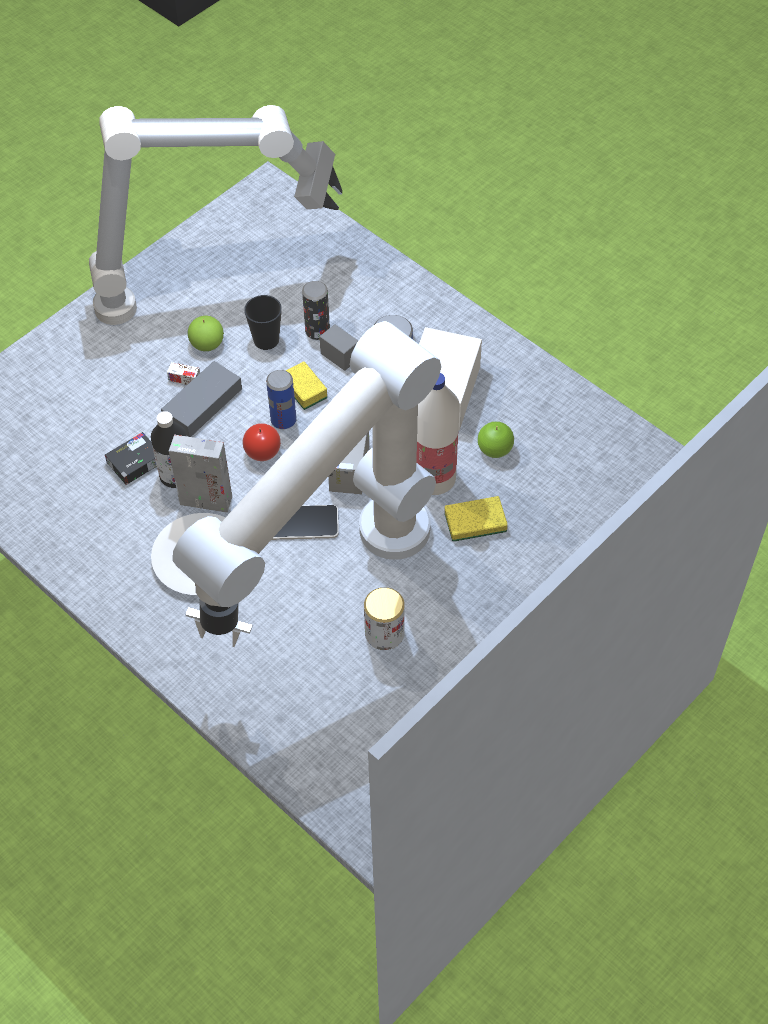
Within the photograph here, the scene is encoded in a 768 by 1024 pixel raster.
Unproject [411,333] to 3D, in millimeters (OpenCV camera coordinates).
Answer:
(58, -375, 3283)

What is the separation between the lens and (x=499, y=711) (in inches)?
97.23

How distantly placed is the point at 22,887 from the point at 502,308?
200.8 cm

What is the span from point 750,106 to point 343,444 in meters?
2.749

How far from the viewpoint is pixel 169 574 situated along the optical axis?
2978mm

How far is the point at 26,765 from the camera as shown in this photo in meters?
3.574

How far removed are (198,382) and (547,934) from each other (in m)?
1.386

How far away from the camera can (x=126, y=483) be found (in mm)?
3106

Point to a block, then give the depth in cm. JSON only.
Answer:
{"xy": [337, 346], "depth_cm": 323.2}

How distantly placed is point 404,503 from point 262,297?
661 mm

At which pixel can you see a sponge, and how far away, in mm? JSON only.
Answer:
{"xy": [475, 518], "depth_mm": 3026}

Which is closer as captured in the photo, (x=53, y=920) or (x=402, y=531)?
(x=402, y=531)

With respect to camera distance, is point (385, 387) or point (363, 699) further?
point (363, 699)

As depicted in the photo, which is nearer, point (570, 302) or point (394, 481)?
point (394, 481)

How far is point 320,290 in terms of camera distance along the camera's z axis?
3.217 metres

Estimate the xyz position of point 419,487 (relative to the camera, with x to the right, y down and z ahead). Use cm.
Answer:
(6.5, -4.5, 286.1)

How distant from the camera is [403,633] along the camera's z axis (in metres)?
2.887

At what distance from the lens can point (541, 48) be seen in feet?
16.242

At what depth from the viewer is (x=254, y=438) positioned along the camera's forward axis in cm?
308.9
